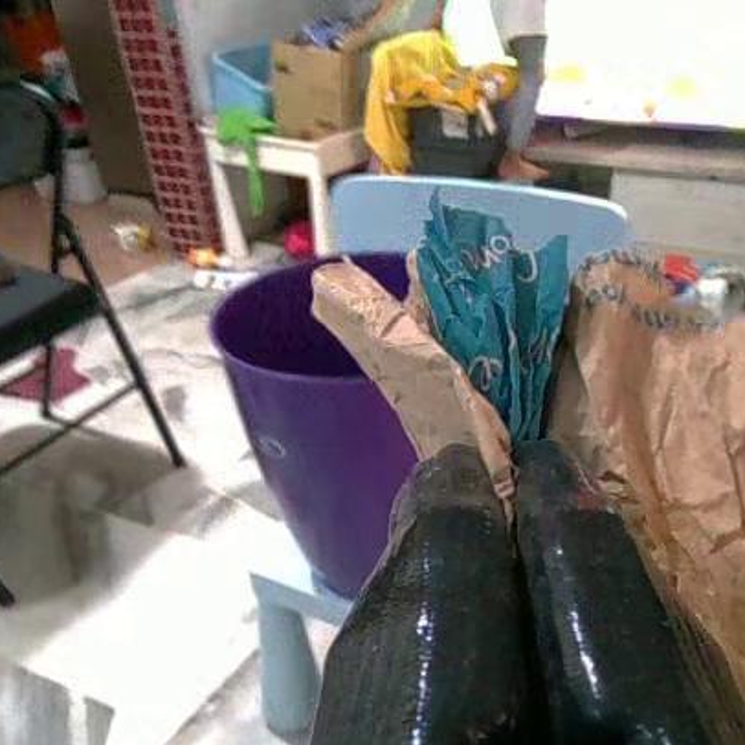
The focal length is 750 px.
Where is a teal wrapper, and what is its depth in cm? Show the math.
Pixel: (489, 312)
Endpoints: (429, 312), (559, 334)
Apparent size = √((559 − 429)² + (334 − 312)²) = 132 px
True size ≈ 2.0 cm
Distance from the camera = focal length × true size ÷ apparent size = 750 × 2.0 ÷ 132 = 11.4 cm
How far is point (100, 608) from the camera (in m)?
1.18
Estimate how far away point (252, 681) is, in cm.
104.7
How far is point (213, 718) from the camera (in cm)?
100.3
